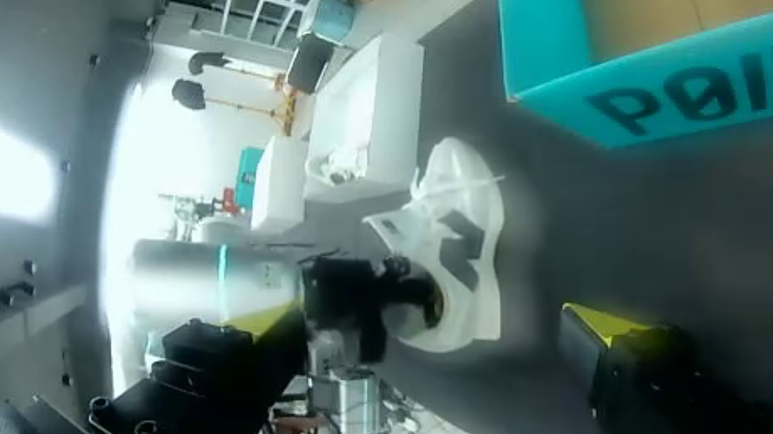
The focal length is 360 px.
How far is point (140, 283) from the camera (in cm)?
23.4
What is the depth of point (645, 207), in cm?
30.1
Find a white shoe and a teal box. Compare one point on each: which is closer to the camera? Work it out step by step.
White shoe: pixel (445, 231), depth ≈ 43.5 cm
Teal box: pixel (603, 101), depth ≈ 23.5 cm
Compare the depths: 23.5 < 43.5
Closer to the camera: teal box
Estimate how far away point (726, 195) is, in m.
0.234
